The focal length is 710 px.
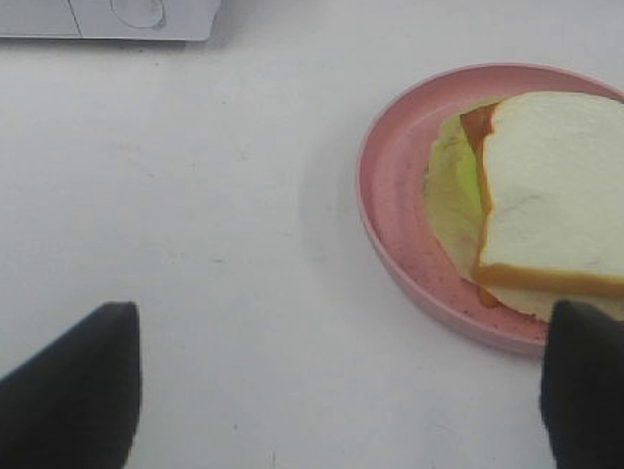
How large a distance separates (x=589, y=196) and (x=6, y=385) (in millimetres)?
347

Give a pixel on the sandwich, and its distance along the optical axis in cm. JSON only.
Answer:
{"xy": [573, 203], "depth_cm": 37.9}

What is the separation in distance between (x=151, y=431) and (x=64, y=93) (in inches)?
10.26

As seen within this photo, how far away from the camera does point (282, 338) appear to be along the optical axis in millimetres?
396

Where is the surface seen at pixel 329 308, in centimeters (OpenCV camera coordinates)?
(1.0, 4.1, 40.6)

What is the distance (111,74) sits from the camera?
20.52 inches

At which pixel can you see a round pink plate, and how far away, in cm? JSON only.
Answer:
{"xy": [388, 197], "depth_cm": 43.9}

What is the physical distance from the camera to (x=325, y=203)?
0.448 metres

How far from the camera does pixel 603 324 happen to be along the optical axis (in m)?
0.107

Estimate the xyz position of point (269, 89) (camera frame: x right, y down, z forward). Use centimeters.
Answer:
(-3.1, -10.5, 50.9)

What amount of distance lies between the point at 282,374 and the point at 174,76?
0.247 metres

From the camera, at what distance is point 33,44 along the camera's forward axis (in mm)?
541

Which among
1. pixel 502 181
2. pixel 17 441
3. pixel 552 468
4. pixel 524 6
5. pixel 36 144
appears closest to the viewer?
pixel 17 441

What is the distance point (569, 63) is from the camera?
52.1 cm

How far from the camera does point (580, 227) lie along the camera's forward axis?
371 millimetres

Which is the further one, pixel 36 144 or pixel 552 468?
pixel 36 144

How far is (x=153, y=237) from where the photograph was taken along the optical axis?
437 mm

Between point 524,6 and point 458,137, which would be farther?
point 524,6

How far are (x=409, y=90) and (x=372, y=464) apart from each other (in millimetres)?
229
